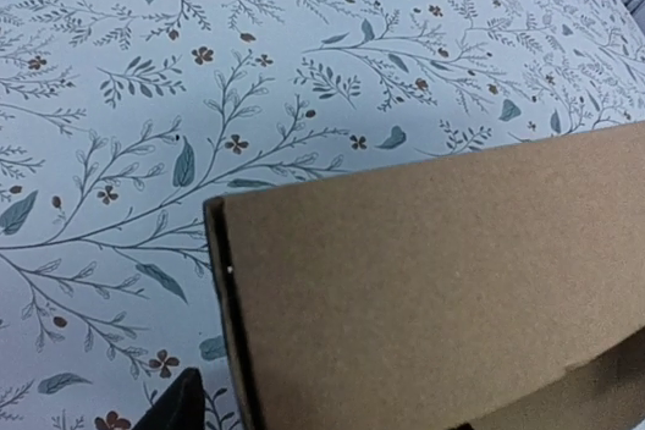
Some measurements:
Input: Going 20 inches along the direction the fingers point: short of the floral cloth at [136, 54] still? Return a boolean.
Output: False
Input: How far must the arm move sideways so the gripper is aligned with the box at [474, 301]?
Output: 3.1 centimeters right.
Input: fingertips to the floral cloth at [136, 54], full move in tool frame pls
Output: 12.3 centimeters left, 5.0 centimeters up, 23.0 centimeters forward.
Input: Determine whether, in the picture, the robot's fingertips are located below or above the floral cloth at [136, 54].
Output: Below.
